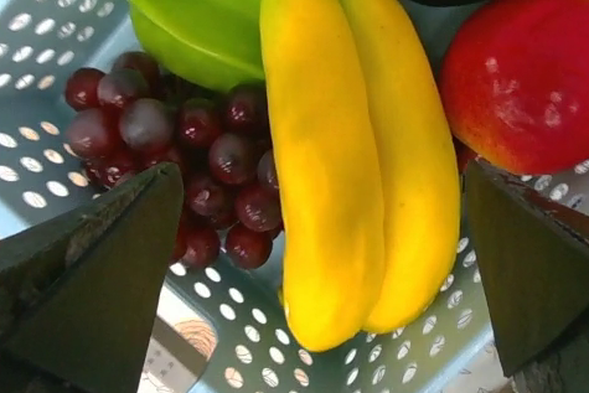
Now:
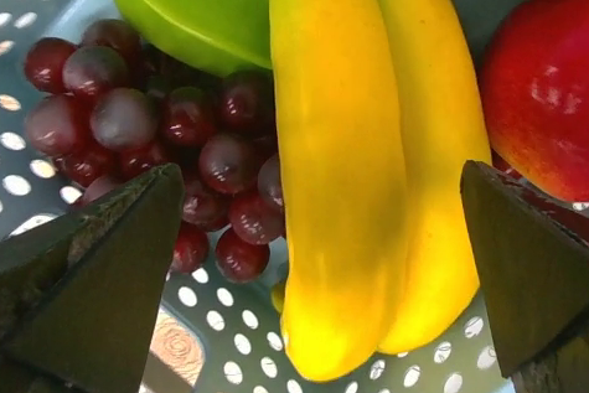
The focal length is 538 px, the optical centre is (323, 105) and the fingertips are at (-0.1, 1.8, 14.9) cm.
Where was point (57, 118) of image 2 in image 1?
[93, 124]
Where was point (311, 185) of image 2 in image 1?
[300, 171]
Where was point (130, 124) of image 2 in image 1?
[153, 126]
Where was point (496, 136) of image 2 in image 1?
[455, 124]
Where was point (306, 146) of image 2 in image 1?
[294, 138]
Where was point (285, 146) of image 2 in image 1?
[277, 139]
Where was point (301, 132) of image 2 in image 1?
[290, 126]
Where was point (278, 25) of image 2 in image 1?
[267, 38]
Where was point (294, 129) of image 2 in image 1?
[284, 124]
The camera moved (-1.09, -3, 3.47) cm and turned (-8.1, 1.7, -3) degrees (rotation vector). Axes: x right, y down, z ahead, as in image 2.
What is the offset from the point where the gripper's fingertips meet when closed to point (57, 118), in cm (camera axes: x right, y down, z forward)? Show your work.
Match in image 1: (93, 124)
Lens distortion: small
With the camera's turn undone = (93, 124) rotated by (8.1, -1.7, 3) degrees = (74, 35)
Disparity in y = 35 - 118 = -83 px
Pixels from centre = 35 - 105 = -70 px
Depth = (focal length · move down - pixels from centre · move ahead) / disparity = (538 · (-3) - (-70) · 3.47) / (-83) = (-1614 - (-242.9)) / (-83) = -1371.1 / (-83) = 16.5 cm
Right of the camera = (x - centre x) · depth / focal length = (57 - 323) · 16.5 / 538 = -8.2 cm
Down from the camera = (y - centre y) · depth / focal length = (118 - 105) · 16.5 / 538 = 0.4 cm
Offset = (right, down, depth) - fingertips = (-8.2, 0.4, 16.5) - (-0.1, 1.8, 14.9) = (-8.1, -1.4, 1.6) cm
Between the fingers? no
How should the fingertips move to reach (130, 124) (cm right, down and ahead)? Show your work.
Match in image 1: (153, 126)
Lens distortion: small
With the camera's turn undone = (153, 126) rotated by (8.1, -1.7, 3) degrees = (135, 40)
Disparity in y = 40 - 124 = -84 px
Pixels from centre = 40 - 105 = -65 px
Depth = (focal length · move down - pixels from centre · move ahead) / disparity = (538 · (-3) - (-65) · 3.47) / (-84) = (-1614 - (-225.55)) / (-84) = -1388.45 / (-84) = 16.5 cm
Right of the camera = (x - centre x) · depth / focal length = (130 - 323) · 16.5 / 538 = -5.9 cm
Down from the camera = (y - centre y) · depth / focal length = (124 - 105) · 16.5 / 538 = 0.6 cm
Offset = (right, down, depth) - fingertips = (-5.9, 0.6, 16.5) - (-0.1, 1.8, 14.9) = (-5.8, -1.2, 1.6) cm
Between the fingers? no
